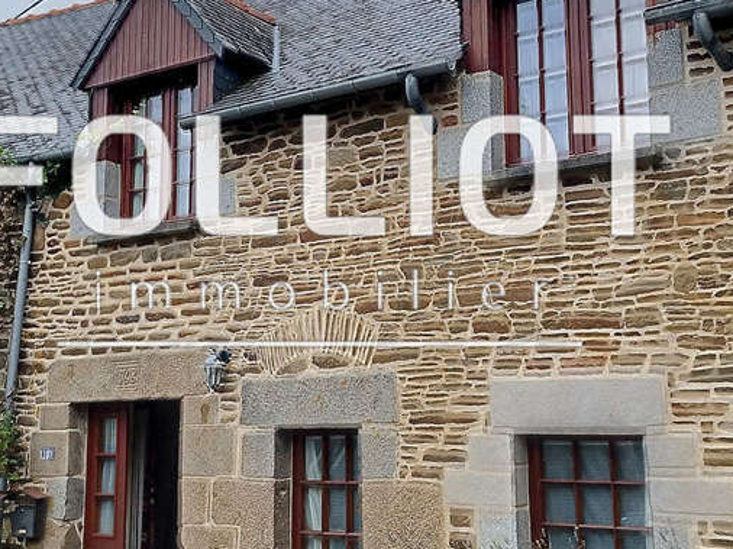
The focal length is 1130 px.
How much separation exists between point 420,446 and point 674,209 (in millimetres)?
2060

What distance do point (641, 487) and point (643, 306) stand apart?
3.26ft

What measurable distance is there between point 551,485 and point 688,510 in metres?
0.88

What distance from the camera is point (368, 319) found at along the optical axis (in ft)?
23.6

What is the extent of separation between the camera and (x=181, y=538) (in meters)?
7.93

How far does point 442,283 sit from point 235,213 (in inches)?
68.3

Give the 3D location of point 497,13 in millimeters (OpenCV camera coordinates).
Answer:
(833, -1661, 7149)

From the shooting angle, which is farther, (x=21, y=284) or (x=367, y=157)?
(x=21, y=284)

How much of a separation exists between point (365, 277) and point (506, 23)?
185 centimetres

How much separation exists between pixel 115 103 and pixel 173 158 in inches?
30.7

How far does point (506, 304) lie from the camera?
265 inches

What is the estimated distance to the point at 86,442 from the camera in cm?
860

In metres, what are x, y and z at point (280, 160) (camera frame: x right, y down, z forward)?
(-0.60, -0.79, 7.75)

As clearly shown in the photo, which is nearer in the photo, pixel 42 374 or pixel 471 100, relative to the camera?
pixel 471 100

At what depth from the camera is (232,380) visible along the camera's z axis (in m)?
7.75

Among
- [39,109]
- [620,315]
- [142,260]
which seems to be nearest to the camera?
[620,315]

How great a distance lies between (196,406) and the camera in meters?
7.91

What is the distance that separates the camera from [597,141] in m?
6.65

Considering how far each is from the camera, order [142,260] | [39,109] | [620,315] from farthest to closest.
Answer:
[39,109] → [142,260] → [620,315]

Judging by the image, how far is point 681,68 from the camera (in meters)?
6.34

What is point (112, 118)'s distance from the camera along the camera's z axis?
8735 mm

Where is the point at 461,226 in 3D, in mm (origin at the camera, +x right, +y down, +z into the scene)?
(580, -297, 6944)

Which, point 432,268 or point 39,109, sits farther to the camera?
point 39,109
